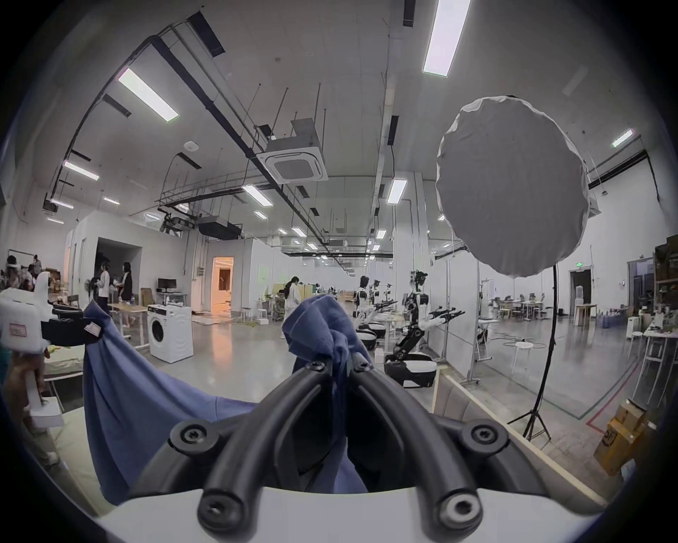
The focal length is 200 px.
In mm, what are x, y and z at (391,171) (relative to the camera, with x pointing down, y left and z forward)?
(-3314, -1727, 5993)

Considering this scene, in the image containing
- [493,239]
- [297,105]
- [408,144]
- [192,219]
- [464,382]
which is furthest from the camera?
[192,219]

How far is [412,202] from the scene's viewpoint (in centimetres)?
608.9

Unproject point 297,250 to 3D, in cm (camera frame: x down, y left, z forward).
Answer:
(-84.3, 163.8, 775.9)

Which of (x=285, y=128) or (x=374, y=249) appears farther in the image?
(x=374, y=249)

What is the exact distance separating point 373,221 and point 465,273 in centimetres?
539.8

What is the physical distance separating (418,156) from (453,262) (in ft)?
12.74

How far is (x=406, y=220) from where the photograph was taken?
20.248 feet

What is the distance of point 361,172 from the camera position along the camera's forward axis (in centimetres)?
611.4

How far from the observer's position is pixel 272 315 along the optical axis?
266.70 inches

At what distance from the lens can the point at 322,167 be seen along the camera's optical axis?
313.1 centimetres

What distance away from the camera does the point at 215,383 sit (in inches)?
79.89

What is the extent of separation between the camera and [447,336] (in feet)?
9.84

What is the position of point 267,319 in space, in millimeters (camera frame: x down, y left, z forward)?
(1573, 2369, 6296)

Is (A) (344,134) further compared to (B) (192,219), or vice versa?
(B) (192,219)

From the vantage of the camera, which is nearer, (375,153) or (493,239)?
(493,239)

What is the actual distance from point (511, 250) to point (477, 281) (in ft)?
5.67

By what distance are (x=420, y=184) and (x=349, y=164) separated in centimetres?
246.9

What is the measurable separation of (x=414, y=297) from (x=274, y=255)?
6.37 meters

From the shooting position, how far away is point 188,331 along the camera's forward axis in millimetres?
2574

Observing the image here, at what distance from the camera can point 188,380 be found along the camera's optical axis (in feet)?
6.19

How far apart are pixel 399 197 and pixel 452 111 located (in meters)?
2.51

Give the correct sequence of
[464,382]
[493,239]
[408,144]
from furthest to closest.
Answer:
[408,144] → [464,382] → [493,239]
